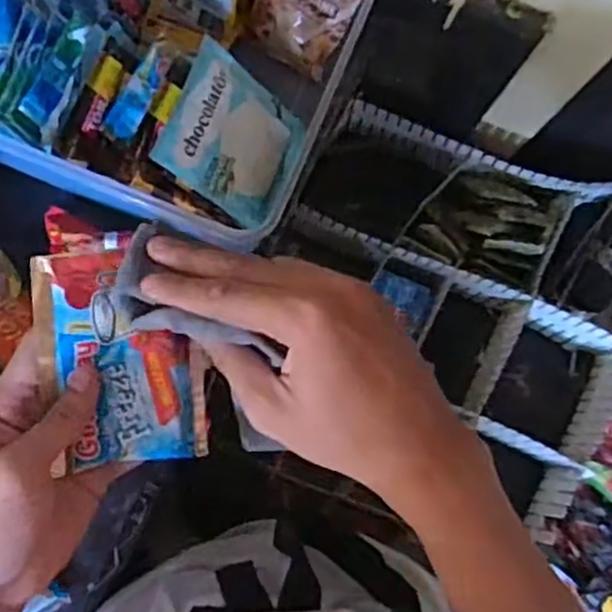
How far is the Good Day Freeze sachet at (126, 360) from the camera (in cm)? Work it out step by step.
Edges: (119, 248), (119, 463)
True size ~ 11.3 cm
Apparent size = 463 - 248 = 215 px
Focal length ~ 750 px
Distance = focal length * true size / apparent size = 750 * 11.3 / 215 = 39.4 cm
